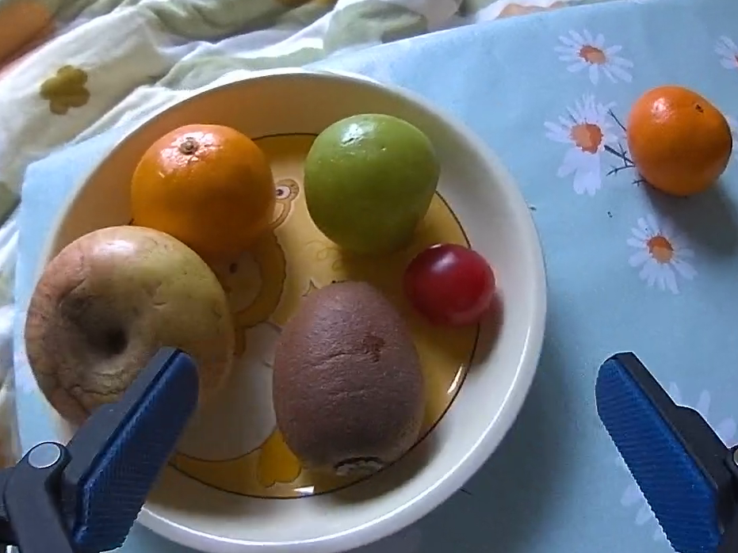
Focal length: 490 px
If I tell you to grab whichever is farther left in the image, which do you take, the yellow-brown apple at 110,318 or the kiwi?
the yellow-brown apple
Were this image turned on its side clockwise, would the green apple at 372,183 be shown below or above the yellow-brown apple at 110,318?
below
